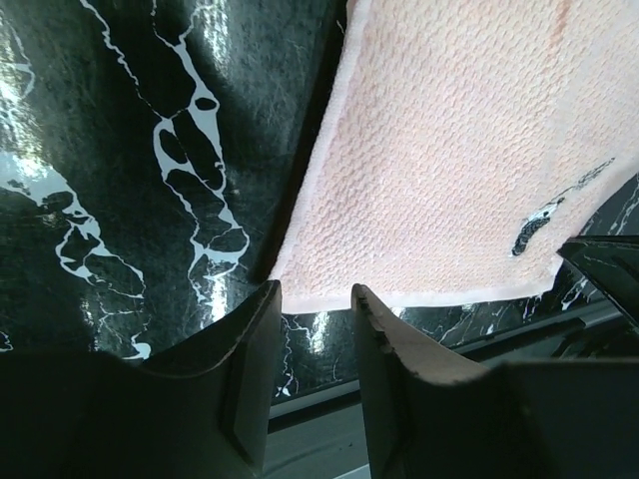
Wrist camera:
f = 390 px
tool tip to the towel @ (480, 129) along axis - 0.085 metres
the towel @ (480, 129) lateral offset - right 0.080 metres
